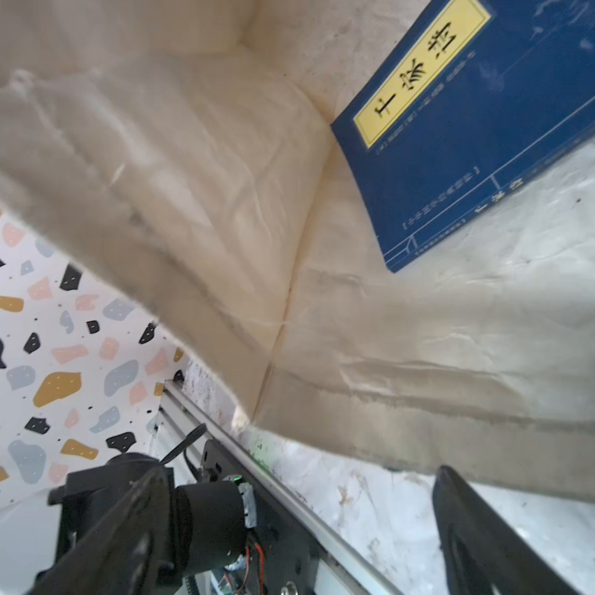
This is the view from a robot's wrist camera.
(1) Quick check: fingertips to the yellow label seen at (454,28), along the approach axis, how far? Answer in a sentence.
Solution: In the gripper's forward direction, the gap from the tips to the yellow label seen at (454,28) measures 0.152m.
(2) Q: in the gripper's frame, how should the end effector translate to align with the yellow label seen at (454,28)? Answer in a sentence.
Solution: Lining up the fingers on the yellow label seen at (454,28) means moving them 0.079m to the right and 0.127m up.
